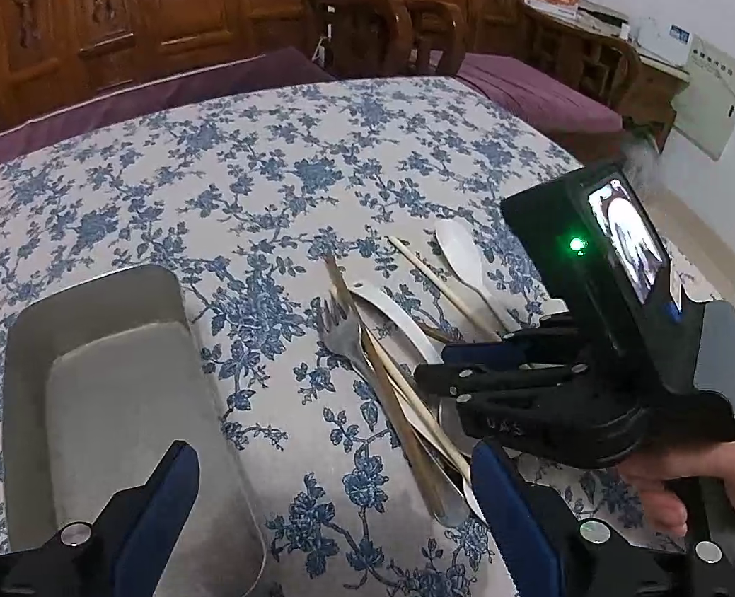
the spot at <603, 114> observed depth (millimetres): 1018
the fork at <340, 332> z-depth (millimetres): 290
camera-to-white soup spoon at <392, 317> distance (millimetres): 293
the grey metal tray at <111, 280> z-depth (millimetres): 244
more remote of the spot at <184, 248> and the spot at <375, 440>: spot at <184, 248>
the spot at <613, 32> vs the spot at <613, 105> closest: spot at <613, 105>
